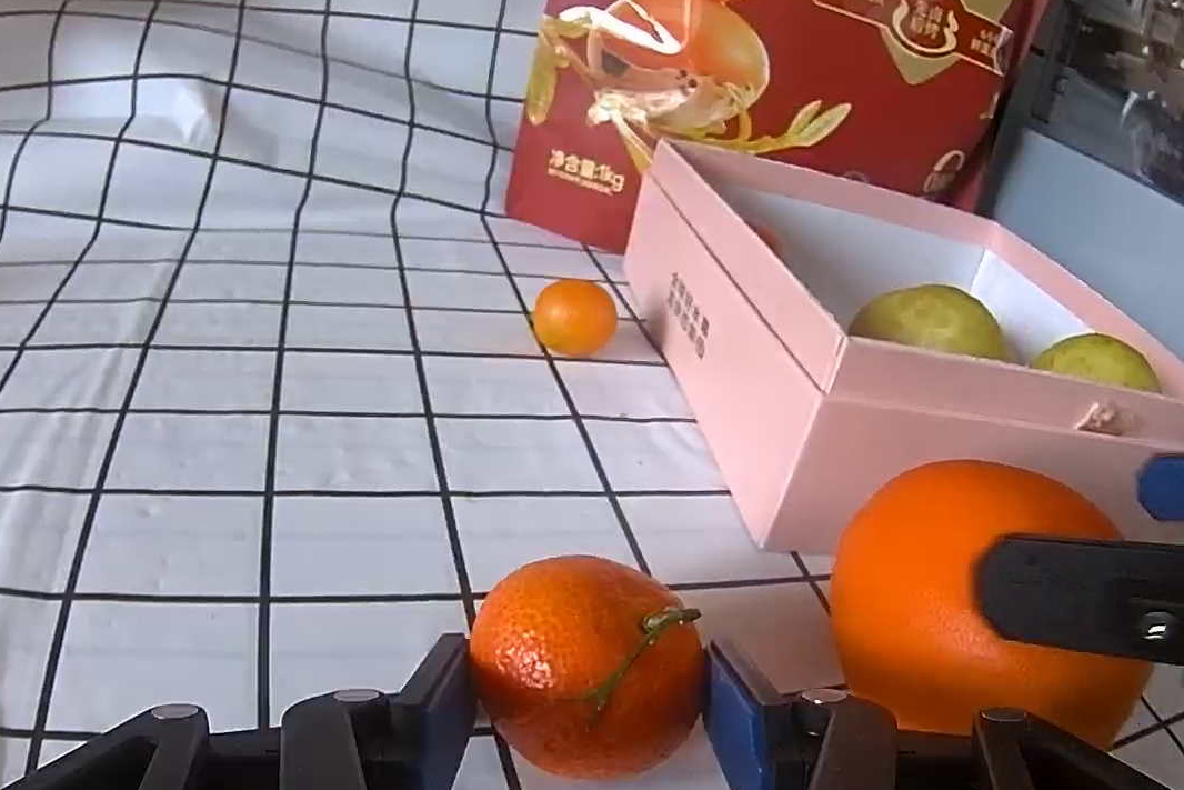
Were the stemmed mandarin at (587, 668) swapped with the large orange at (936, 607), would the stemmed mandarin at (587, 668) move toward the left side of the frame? no
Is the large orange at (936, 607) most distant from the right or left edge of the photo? left
